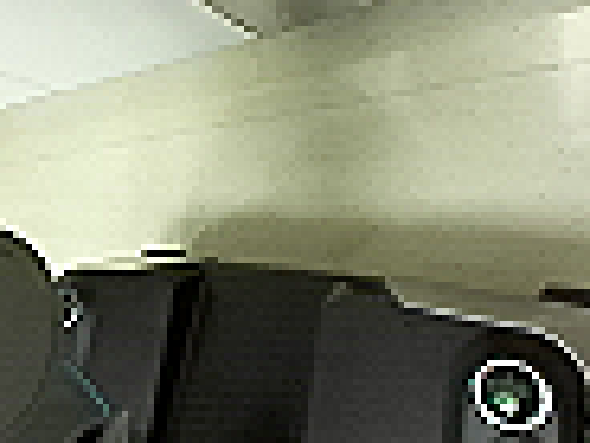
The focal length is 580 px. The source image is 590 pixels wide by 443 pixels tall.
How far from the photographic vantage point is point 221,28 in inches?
31.69

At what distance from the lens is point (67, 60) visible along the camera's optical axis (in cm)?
91.0

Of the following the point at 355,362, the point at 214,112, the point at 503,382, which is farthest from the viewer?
the point at 214,112

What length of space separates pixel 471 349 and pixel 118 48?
0.665 meters

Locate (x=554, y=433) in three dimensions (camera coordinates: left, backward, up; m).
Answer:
(-0.187, -0.456, -0.154)

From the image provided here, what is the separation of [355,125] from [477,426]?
492 mm

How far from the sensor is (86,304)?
734mm

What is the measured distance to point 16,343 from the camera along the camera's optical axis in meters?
0.258

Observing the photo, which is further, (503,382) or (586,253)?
(586,253)

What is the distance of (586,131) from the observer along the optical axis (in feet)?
2.389

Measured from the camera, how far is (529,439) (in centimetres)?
45.3

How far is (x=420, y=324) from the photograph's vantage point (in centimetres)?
51.9

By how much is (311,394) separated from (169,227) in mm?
553

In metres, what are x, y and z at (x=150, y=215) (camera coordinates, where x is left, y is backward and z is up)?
(0.270, -1.060, 0.012)

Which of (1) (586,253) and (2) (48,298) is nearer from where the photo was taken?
(2) (48,298)

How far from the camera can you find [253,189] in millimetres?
943

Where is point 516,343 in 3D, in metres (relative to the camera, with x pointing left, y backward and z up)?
(-0.170, -0.478, -0.094)

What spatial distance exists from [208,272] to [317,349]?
206mm

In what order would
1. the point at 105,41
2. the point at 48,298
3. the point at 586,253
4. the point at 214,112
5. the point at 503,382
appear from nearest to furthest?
1. the point at 48,298
2. the point at 503,382
3. the point at 586,253
4. the point at 105,41
5. the point at 214,112

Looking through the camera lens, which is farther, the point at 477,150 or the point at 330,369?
the point at 477,150

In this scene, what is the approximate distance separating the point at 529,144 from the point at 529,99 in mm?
57

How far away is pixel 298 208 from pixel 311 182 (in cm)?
4.4

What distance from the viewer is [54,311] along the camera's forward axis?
280 millimetres
